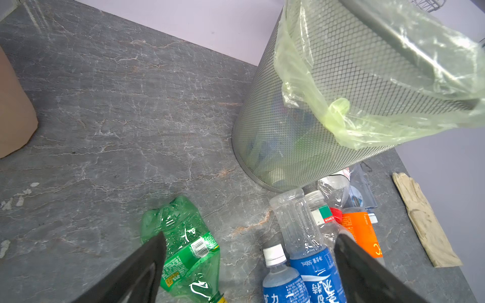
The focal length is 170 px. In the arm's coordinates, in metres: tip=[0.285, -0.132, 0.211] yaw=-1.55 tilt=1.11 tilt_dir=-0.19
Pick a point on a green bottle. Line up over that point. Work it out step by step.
Green bottle: at (191, 266)
Where the gripper would land: (193, 263)
Offset right in the picture ≈ -0.002 m
Offset up in the picture ≈ -0.004 m
Picture right, in the arm's axes = (cos(yaw), sin(yaw)) = (cos(-1.55), sin(-1.55)) = (0.021, -1.000)
Picture up, in the arm's axes = (-sin(yaw), cos(yaw)) = (1.000, 0.021)
Move = offset right × picture right + offset up × picture up = -0.002 × (0.021, -1.000) + (-0.004) × (1.000, 0.021) = (-0.004, 0.002) m
Goal = tip + move = (0.285, -0.132) + (-0.004, 0.002) = (0.281, -0.130) m
Length of the move = √((-0.004)² + 0.002²) = 0.004 m
Lined up to begin with (within 0.02 m)? 0.004 < 0.02, so yes
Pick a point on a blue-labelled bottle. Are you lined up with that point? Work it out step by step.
Blue-labelled bottle: at (310, 256)
Where the gripper would land: (193, 263)
Offset right in the picture ≈ 0.170 m
Offset up in the picture ≈ 0.009 m
Picture right, in the arm's axes = (cos(yaw), sin(yaw)) = (cos(-1.55), sin(-1.55)) = (0.021, -1.000)
Picture up, in the arm's axes = (-sin(yaw), cos(yaw)) = (1.000, 0.021)
Move = offset right × picture right + offset up × picture up = 0.170 × (0.021, -1.000) + 0.009 × (1.000, 0.021) = (0.013, -0.170) m
Goal = tip + move = (0.285, -0.132) + (0.013, -0.170) = (0.298, -0.302) m
Length of the move = √(0.013² + (-0.170)²) = 0.170 m
Lined up (within 0.02 m)? 0.170 ≥ 0.02, so no
